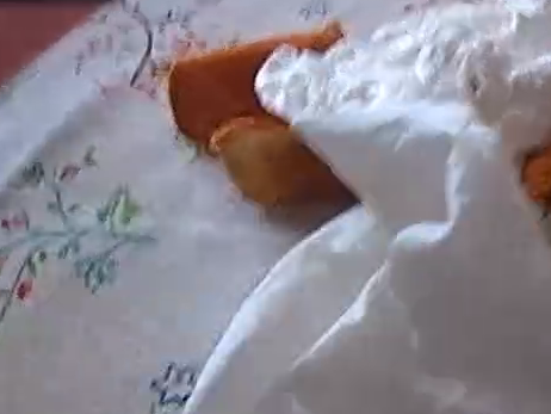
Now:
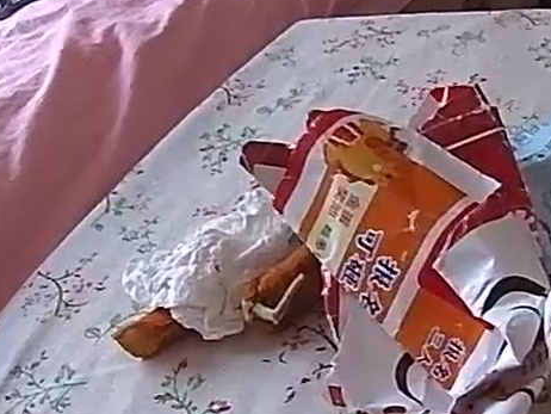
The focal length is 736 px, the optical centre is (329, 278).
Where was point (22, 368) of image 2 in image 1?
[46, 169]
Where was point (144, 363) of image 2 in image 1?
[270, 234]
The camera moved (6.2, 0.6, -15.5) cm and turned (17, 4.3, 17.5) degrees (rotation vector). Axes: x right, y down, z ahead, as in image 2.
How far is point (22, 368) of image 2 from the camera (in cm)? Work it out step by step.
Match in image 1: (46, 169)
Lens distortion: too large to triangulate
Depth ≈ 32.4 cm
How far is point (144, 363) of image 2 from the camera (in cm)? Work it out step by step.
Match in image 1: (270, 234)
Lens distortion: small
Without the rotation = (270, 234) rotated by (-17, -4.3, -17.5) degrees = (235, 483)
Disparity in y = 483 - 363 = 120 px
Pixels from centre = 483 - 278 = 205 px
Depth = (focal length * move down - pixels from centre * move ahead) / disparity = (736 * 0.6 - 205 * (-15.5)) / 120 = (441.6 - (-3177.5)) / 120 = 3619.1 / 120 = 30.2 cm
